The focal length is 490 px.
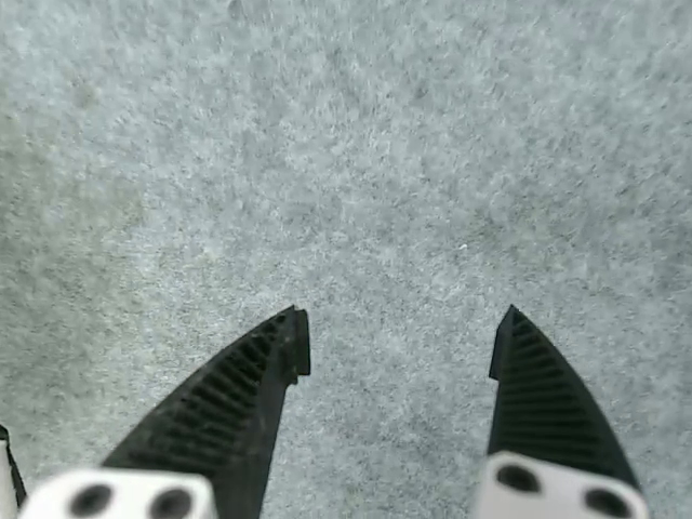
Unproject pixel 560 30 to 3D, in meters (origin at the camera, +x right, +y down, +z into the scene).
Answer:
(0.081, -0.081, 0.181)

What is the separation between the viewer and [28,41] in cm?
18.8

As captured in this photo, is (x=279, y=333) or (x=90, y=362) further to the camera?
(x=90, y=362)

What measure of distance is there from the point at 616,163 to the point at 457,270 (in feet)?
0.247

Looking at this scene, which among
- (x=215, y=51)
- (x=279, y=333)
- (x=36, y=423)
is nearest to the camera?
(x=279, y=333)

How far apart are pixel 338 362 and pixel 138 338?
0.309 feet

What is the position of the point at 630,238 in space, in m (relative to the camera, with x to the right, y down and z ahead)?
(0.122, -0.006, 0.208)

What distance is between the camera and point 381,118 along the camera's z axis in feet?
0.636

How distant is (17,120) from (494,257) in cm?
20.5

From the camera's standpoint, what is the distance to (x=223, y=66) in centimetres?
18.9

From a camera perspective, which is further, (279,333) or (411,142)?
(411,142)

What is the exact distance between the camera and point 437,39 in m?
0.183

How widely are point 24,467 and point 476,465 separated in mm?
237

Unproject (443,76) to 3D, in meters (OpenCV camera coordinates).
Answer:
(0.040, -0.067, 0.188)

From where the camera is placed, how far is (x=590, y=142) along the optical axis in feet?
0.639

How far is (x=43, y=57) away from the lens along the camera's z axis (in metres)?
0.190

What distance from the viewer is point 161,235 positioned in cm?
21.3

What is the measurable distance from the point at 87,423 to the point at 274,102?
0.608ft

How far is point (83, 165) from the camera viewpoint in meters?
0.204

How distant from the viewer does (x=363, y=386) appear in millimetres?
237

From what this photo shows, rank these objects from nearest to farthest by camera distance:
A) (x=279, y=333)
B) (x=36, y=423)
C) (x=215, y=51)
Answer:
(x=279, y=333) → (x=215, y=51) → (x=36, y=423)

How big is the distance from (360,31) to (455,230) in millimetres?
88

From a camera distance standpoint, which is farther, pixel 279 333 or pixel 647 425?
pixel 647 425
